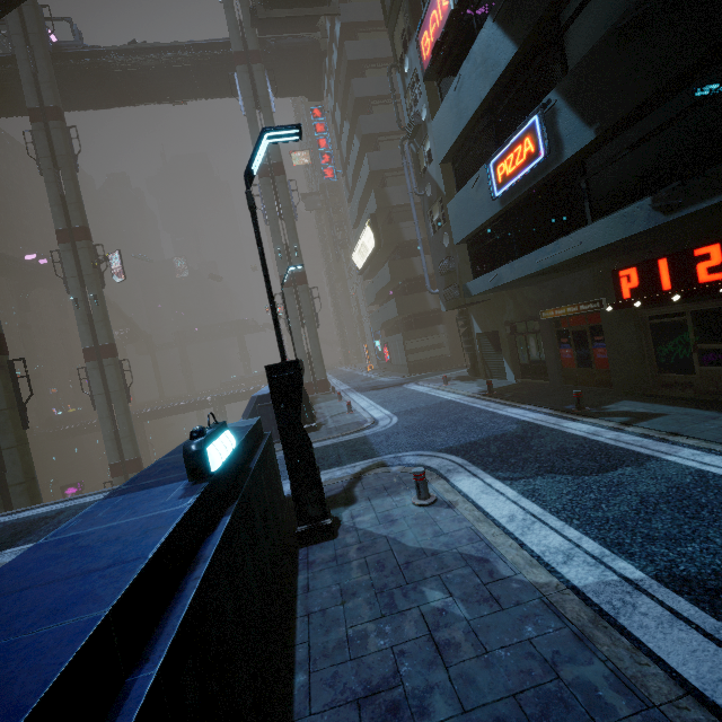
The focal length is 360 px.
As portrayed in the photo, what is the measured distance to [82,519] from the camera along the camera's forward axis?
3.22m

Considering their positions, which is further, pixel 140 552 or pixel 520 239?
pixel 520 239

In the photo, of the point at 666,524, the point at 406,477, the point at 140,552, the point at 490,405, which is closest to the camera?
the point at 140,552

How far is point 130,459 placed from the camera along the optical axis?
27.7 m

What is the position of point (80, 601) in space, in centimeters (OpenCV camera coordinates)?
(-146, 126, 188)

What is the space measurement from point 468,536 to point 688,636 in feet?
8.22

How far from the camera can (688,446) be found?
6816 millimetres

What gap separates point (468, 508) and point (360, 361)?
67947 mm

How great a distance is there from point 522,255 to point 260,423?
27.1 feet

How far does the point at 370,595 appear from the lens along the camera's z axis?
446 cm

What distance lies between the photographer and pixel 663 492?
17.7 ft

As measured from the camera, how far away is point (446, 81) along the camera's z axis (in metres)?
12.3

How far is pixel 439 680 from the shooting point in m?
3.19

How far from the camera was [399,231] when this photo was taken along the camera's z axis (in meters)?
30.0

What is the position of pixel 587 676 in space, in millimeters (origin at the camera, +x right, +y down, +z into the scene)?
(1861, 2595, 2971)

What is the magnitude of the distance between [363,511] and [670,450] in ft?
19.1

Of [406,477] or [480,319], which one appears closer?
[406,477]

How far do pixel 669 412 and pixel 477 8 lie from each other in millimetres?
11792

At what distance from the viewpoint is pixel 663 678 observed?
2814mm

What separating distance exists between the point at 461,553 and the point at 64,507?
1236 cm

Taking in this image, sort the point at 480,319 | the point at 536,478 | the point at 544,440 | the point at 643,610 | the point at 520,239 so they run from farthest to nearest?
1. the point at 480,319
2. the point at 520,239
3. the point at 544,440
4. the point at 536,478
5. the point at 643,610

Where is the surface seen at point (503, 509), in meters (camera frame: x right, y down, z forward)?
(2.31, 2.40, 5.84)
